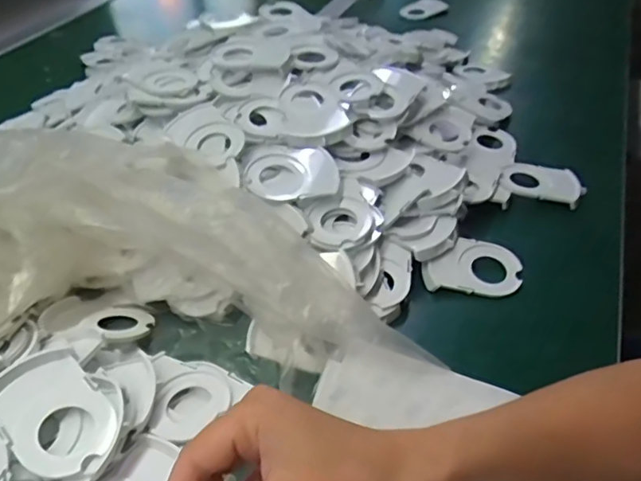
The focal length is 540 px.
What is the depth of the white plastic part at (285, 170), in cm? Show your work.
Edge pixels: (242, 174), (339, 174)
Real span ≈ 8.2 cm
Span in pixels = 339 − 242 = 97 px
Distance from the camera = focal length × real span / span in pixels = 540 × 8.2 / 97 = 45.6 cm
